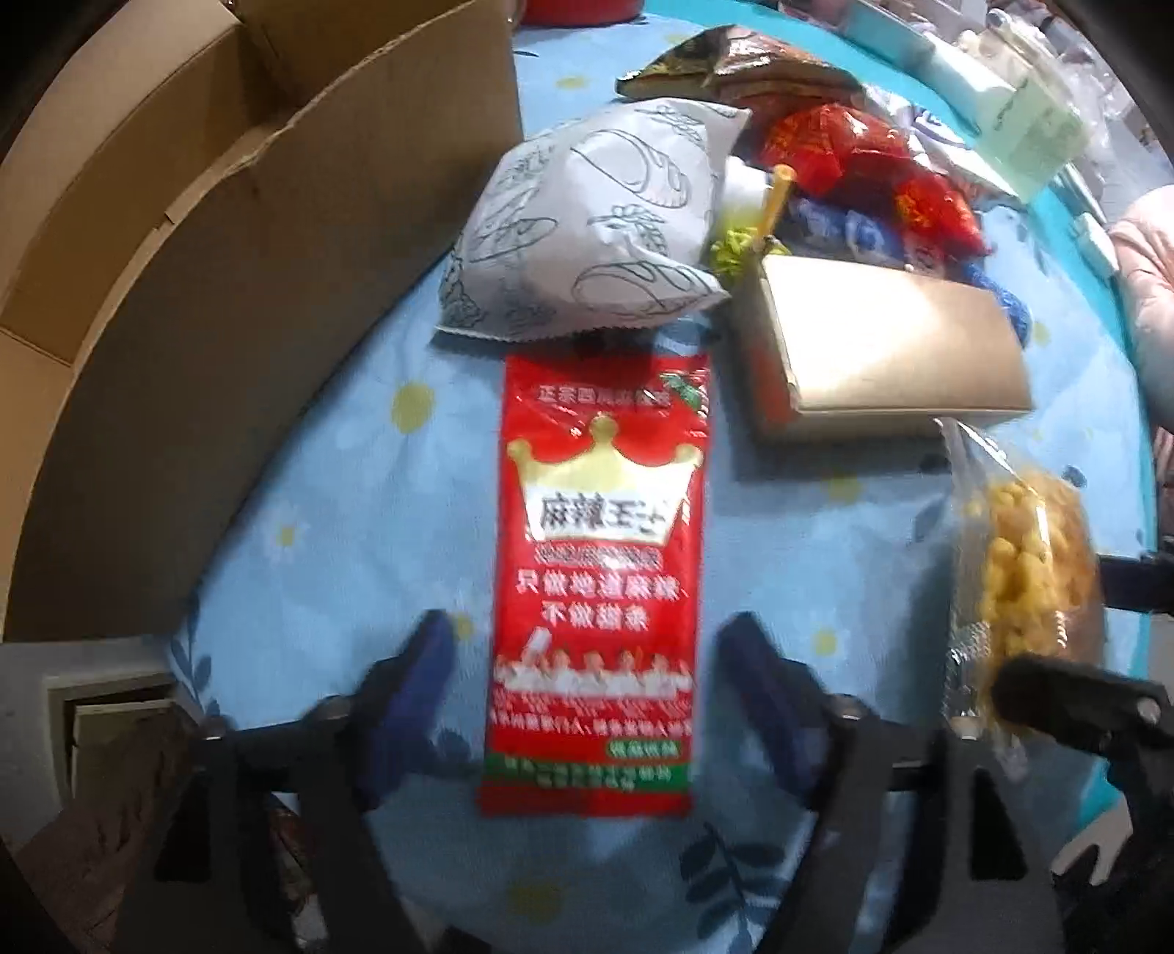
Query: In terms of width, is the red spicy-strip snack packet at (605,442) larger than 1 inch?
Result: Yes.
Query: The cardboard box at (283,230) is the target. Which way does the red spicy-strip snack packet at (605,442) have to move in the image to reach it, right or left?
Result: left
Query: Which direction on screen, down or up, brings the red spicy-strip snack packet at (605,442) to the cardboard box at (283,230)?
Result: up
